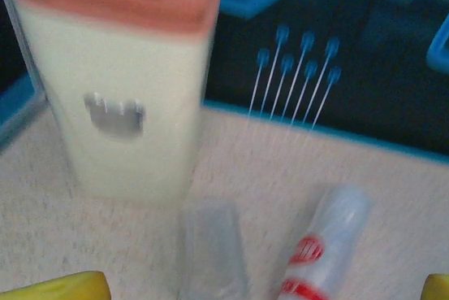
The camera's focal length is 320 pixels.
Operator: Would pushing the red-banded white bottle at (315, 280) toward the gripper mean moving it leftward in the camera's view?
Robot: yes
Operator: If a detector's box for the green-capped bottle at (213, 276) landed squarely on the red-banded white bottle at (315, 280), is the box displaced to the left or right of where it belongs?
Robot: right
